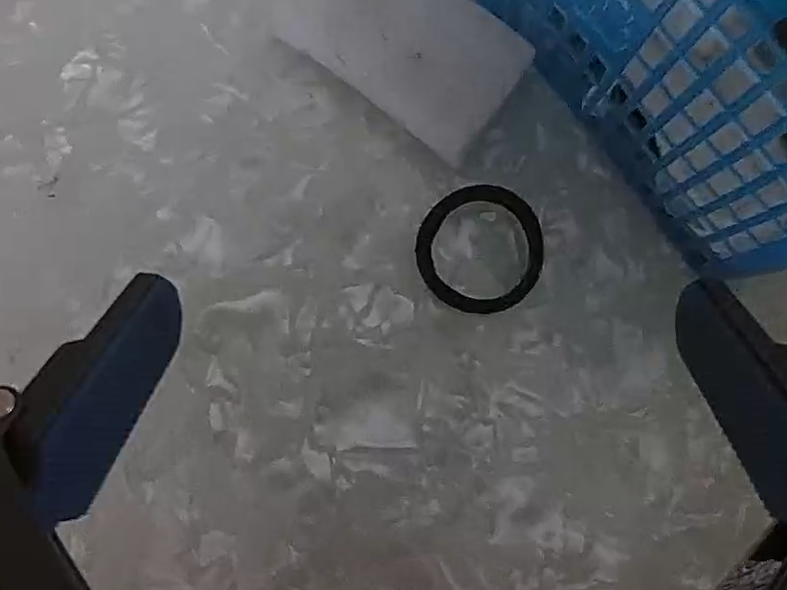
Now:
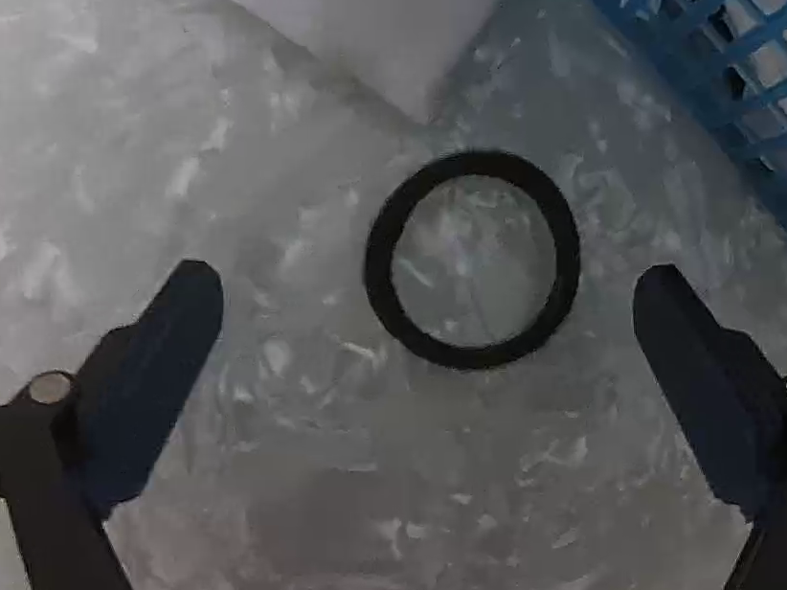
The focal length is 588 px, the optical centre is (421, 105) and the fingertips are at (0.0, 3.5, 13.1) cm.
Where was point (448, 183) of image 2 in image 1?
[467, 204]
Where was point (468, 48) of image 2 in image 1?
[486, 125]
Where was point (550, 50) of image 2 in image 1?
[536, 131]
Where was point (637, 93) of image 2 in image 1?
[588, 162]
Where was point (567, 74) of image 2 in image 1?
[545, 147]
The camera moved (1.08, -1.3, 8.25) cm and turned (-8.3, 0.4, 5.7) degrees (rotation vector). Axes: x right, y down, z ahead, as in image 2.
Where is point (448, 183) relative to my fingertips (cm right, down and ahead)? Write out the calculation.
Match in image 1: (467, 204)
Lens distortion: small
Corrected for the turn = (467, 204) rotated by (8.3, -0.4, -5.7) degrees = (468, 113)
Shift in y = 113 - 183 = -70 px
Pixels from centre = 113 - 105 = 8 px
Depth = (focal length × move down - pixels from centre × move ahead) / shift = (588 × (-1.3) - 8 × 8.25) / (-70) = (-764.4 - 66) / (-70) = -830.4 / (-70) = 11.9 cm
Right of the camera = (x - centre x) × depth / focal length = (448 - 421) × 11.9 / 588 = 0.5 cm
Down from the camera = (y - centre y) × depth / focal length = (183 - 105) × 11.9 / 588 = 1.6 cm
Offset = (right, down, depth) - fingertips = (0.5, 1.6, 11.9) - (0.0, 3.5, 13.1) = (0.5, -1.9, -1.2) cm
Between the fingers? no
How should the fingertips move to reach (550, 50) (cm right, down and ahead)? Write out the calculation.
Match in image 1: (536, 131)
Lens distortion: small
Corrected for the turn = (536, 131) rotated by (8.3, -0.4, -5.7) degrees = (530, 34)
Shift in x = 530 - 550 = -20 px
Pixels from centre = 530 - 421 = 109 px
Depth = (focal length × move right - pixels from centre × move ahead) / shift = (588 × 1.08 - 109 × 8.25) / (-20) = (635.04 - 899.25) / (-20) = -264.21 / (-20) = 13.2 cm
Right of the camera = (x - centre x) × depth / focal length = (550 - 421) × 13.2 / 588 = 2.9 cm
Down from the camera = (y - centre y) × depth / focal length = (50 - 105) × 13.2 / 588 = -1.2 cm
Offset = (right, down, depth) - fingertips = (2.9, -1.2, 13.2) - (0.0, 3.5, 13.1) = (2.9, -4.7, 0.1) cm
Between the fingers? no
